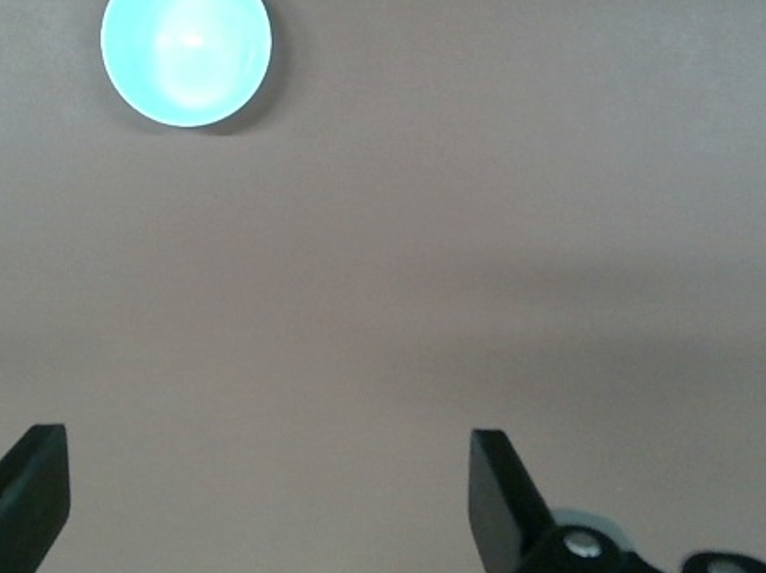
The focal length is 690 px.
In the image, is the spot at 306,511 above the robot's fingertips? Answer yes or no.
No.
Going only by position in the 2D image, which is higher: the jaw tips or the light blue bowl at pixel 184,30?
In the 2D image, the light blue bowl at pixel 184,30 appears higher than the jaw tips.
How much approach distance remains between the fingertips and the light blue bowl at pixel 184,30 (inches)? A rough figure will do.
The light blue bowl at pixel 184,30: 15 inches.
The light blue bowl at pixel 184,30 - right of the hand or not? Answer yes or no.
No.
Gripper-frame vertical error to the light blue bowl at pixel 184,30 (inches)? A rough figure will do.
Move 6 inches up.
